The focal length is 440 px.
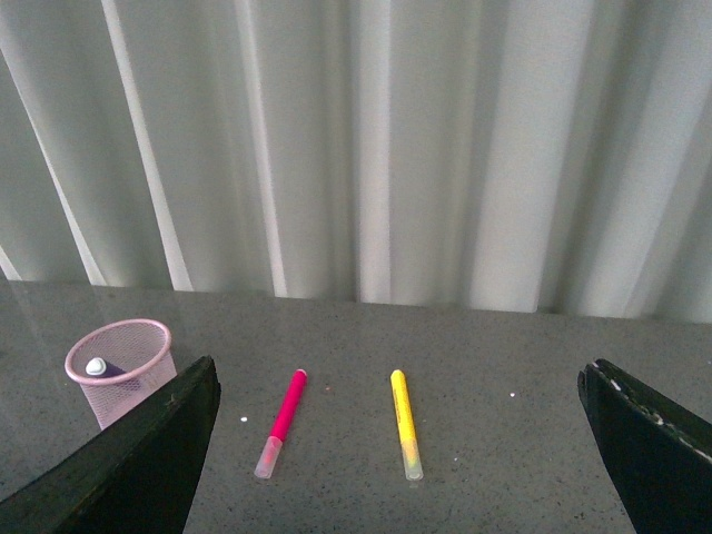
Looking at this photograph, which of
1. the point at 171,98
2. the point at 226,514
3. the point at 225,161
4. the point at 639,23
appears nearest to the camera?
the point at 226,514

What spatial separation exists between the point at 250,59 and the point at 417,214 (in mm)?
276

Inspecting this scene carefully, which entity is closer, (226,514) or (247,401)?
(226,514)

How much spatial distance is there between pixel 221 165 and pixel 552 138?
0.434 m

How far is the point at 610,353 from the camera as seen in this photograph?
1.808 ft

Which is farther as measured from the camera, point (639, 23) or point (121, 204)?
point (121, 204)

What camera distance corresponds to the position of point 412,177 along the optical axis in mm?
563

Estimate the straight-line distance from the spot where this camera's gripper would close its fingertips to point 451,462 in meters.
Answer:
0.356

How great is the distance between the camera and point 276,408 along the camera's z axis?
1.558 ft

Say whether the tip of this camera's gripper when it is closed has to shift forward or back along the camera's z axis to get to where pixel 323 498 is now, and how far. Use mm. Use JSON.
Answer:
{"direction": "forward", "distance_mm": 280}

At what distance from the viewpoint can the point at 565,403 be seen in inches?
18.66

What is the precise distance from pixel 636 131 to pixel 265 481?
1.821 feet

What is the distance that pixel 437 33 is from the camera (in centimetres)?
48.4

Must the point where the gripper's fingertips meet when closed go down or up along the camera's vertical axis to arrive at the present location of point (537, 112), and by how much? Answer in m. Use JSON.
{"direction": "up", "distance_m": 0.205}

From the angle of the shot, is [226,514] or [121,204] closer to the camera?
[226,514]

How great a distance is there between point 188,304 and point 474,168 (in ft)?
1.495

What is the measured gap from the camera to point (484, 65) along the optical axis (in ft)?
1.669

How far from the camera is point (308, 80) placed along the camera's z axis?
1.739 feet

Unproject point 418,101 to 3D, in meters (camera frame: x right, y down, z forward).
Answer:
(0.073, -0.200, 0.516)

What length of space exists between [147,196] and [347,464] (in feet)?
1.613

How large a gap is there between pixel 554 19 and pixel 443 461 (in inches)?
17.95

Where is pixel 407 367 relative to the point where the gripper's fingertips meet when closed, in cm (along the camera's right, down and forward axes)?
(5.4, 9.1, 43.0)

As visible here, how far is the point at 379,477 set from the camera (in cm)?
39.8

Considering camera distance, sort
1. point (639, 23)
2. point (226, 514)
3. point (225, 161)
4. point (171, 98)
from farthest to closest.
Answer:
point (225, 161), point (171, 98), point (639, 23), point (226, 514)

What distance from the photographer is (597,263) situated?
1.991 ft

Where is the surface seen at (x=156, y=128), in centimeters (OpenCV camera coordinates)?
(-25.1, -18.0, 55.1)

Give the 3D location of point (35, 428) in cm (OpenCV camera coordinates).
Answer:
(-33.4, 16.3, 45.6)
